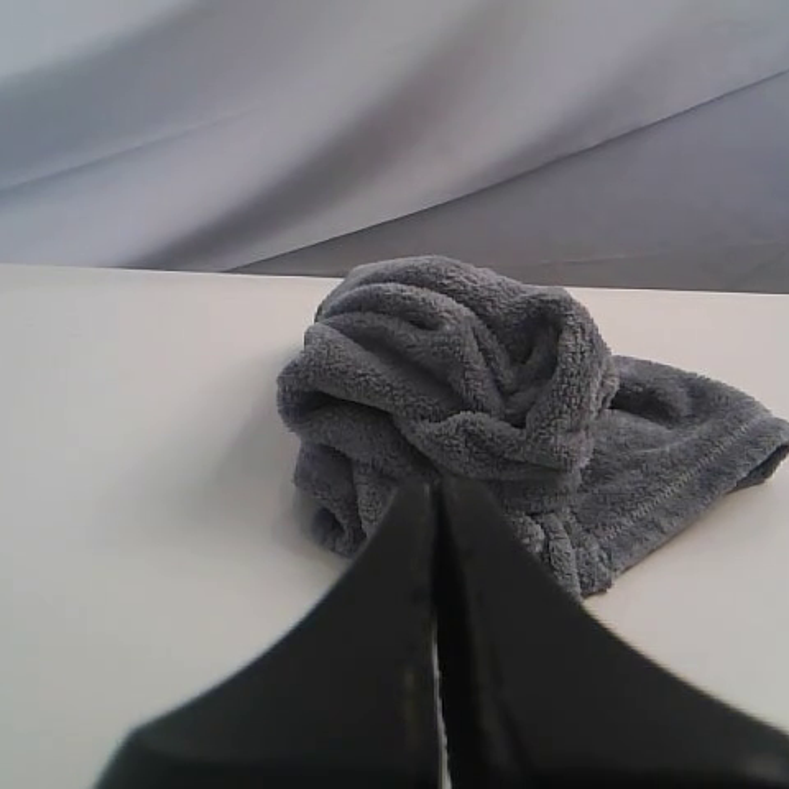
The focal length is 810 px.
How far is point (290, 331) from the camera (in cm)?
62.8
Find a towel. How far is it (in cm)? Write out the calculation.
Position in the image: (439, 365)
Opposite edges: (279, 386), (771, 473)
Size in pixels = √((771 - 279)² + (473 - 386)²) = 500 px
Actual size ≈ 27.7 cm
Distance from the camera = focal length × actual size / size in pixels = 810 × 27.7 / 500 = 44.9 cm
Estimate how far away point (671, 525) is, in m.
0.419
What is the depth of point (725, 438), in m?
0.440
